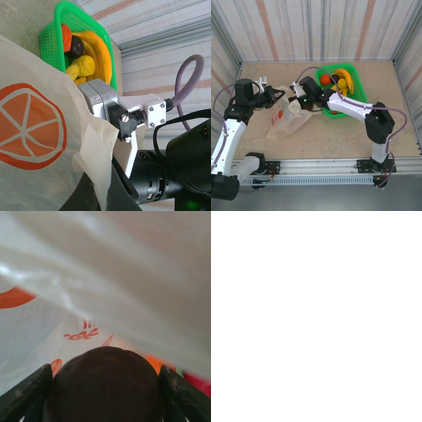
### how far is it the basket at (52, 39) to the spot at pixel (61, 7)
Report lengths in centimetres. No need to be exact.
7

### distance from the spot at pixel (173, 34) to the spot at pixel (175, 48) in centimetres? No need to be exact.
7

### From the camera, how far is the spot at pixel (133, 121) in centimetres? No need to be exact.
12

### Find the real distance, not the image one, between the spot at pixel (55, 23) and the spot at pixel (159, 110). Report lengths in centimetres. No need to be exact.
32

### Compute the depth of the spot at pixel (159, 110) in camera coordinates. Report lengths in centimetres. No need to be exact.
13

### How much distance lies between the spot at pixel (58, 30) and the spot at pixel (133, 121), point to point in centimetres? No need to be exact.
31

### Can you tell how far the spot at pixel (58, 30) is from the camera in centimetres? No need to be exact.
35

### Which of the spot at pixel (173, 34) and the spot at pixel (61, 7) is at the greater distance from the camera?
spot at pixel (173, 34)

